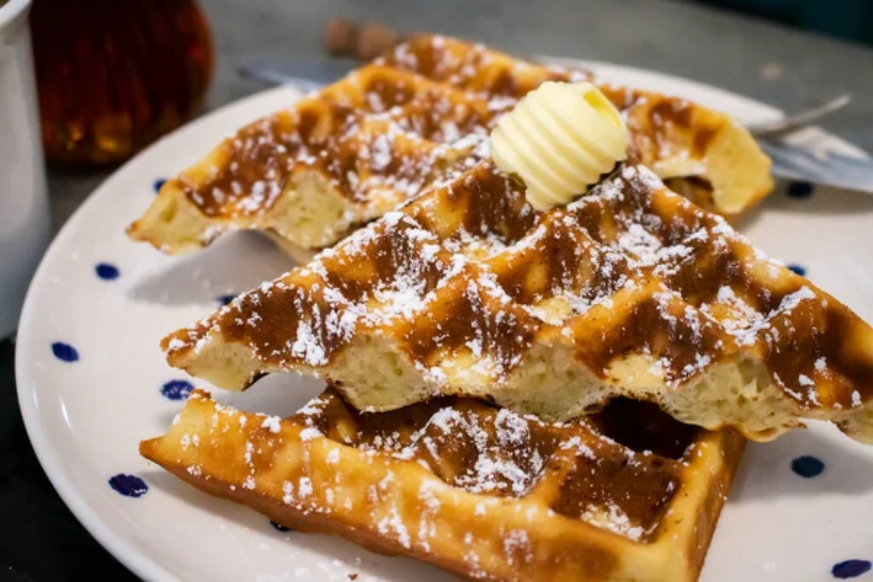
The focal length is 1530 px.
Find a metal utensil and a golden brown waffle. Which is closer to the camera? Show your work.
Metal utensil: at (798, 118), depth ~ 38.8 cm
Golden brown waffle: at (416, 150), depth ~ 34.1 cm
Comparison: 34.1 < 38.8
Answer: golden brown waffle
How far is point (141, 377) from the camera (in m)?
0.322
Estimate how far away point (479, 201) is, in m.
0.316
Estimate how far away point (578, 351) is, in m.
0.281
